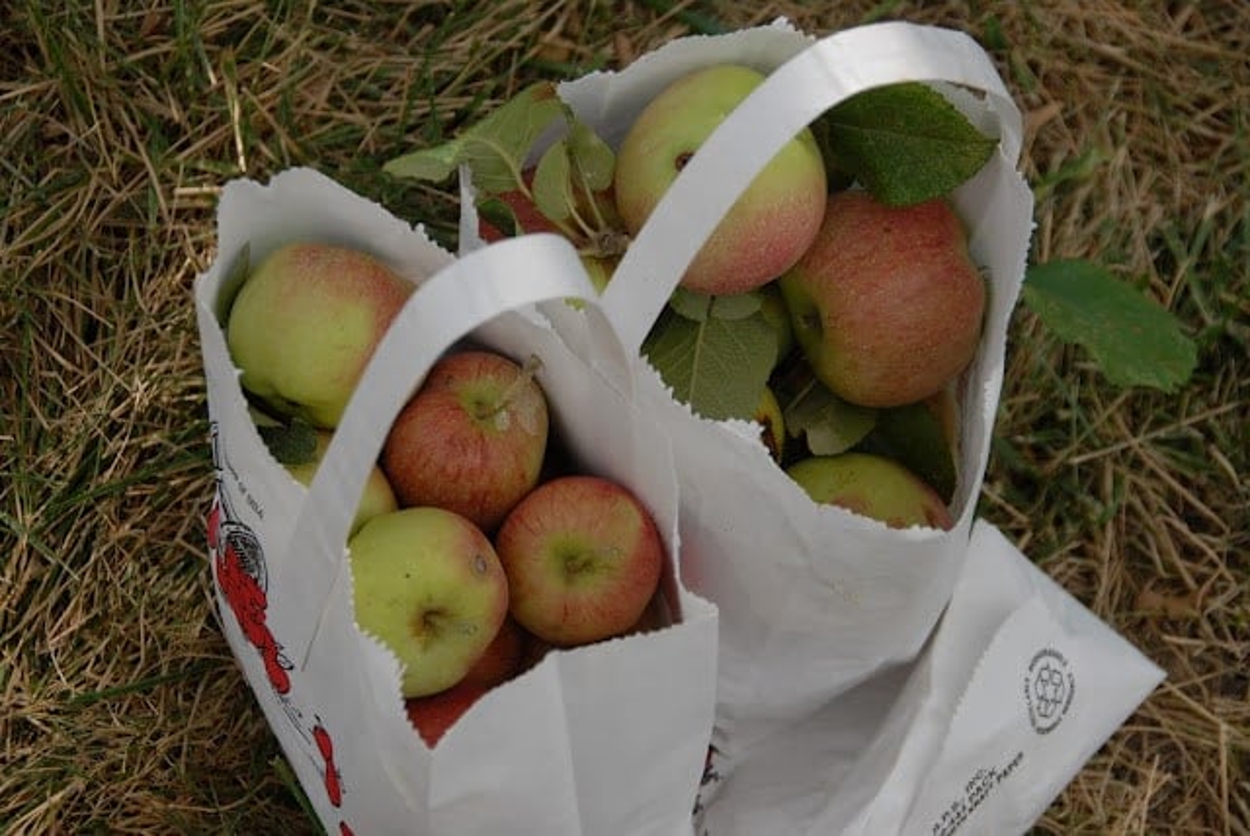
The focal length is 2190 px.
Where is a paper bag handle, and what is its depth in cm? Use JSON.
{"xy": [405, 372], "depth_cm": 67.8}
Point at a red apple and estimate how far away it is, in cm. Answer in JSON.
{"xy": [887, 299], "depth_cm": 83.4}
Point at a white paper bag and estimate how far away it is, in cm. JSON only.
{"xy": [836, 567], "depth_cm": 79.8}
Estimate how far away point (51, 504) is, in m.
0.961
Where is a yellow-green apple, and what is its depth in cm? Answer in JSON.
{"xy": [754, 211], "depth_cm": 79.9}
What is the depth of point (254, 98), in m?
1.013
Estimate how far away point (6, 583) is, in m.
0.954
